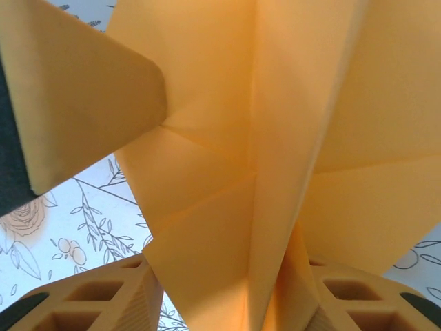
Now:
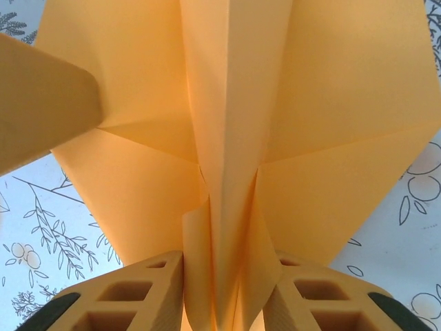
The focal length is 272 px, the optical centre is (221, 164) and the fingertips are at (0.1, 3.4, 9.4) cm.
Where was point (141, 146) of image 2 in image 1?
[200, 148]
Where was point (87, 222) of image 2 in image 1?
[134, 222]
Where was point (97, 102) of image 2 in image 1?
[164, 98]
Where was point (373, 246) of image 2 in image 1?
out of view
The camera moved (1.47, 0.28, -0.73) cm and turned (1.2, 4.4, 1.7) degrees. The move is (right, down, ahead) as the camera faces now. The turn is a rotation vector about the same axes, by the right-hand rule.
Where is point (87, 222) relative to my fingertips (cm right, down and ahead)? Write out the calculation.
In image 1: (134, 222)
Lens distortion: small
Without the rotation = (134, 222) rotated by (-1.2, -4.4, -1.7) degrees = (112, 233)
Parallax in x = 112 - 87 = 25 px
Pixels from centre = 112 - 221 = -109 px
Depth = (focal length * move right - pixels from centre * move ahead) / parallax = (272 * 1.47 - (-109) * (-0.73)) / 25 = (399.84 - 79.57) / 25 = 320.27 / 25 = 12.8 cm
Right of the camera = (x - centre x) * depth / focal length = (87 - 221) * 12.8 / 272 = -6.3 cm
Down from the camera = (y - centre y) * depth / focal length = (222 - 164) * 12.8 / 272 = 2.7 cm
Offset = (right, down, depth) - fingertips = (-6.3, 2.7, 12.8) - (0.1, 3.4, 9.4) = (-6.4, -0.7, 3.4) cm
Is that point where the fingertips would close? no
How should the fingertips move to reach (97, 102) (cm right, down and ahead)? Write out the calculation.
In image 1: (164, 98)
Lens distortion: small
Without the rotation = (164, 98) rotated by (-1.2, -4.4, -1.7) degrees = (140, 105)
Parallax in x = 140 - 97 = 43 px
Pixels from centre = 140 - 221 = -81 px
Depth = (focal length * move right - pixels from centre * move ahead) / parallax = (272 * 1.47 - (-81) * (-0.73)) / 43 = (399.84 - 59.13) / 43 = 340.71 / 43 = 7.9 cm
Right of the camera = (x - centre x) * depth / focal length = (97 - 221) * 7.9 / 272 = -3.6 cm
Down from the camera = (y - centre y) * depth / focal length = (102 - 164) * 7.9 / 272 = -1.8 cm
Offset = (right, down, depth) - fingertips = (-3.6, -1.8, 7.9) - (0.1, 3.4, 9.4) = (-3.7, -5.2, -1.5) cm
Is that point where the fingertips would close? no
